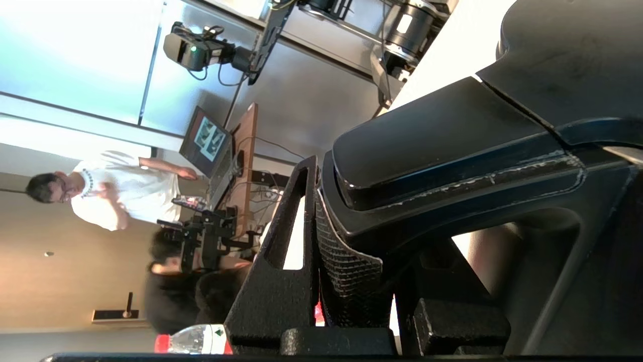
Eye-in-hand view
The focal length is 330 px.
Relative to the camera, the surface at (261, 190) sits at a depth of 153 centimetres.
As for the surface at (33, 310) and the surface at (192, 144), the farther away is the surface at (33, 310).
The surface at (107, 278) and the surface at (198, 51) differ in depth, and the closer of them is the surface at (198, 51).
